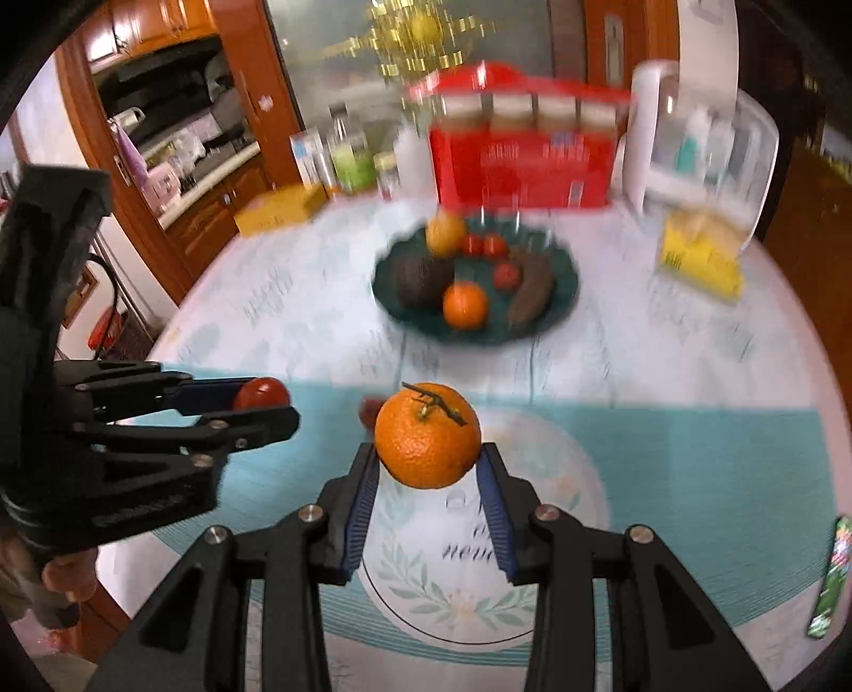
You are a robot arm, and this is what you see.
The stemmed orange width, in inches?
Answer: ~1.6 inches
Using depth, how far is the stemmed orange at [427, 434] from the teal mat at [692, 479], in inches?
Answer: ~10.4 inches
Which sits closer to the camera, the teal mat or the stemmed orange, in this frame?
Answer: the stemmed orange
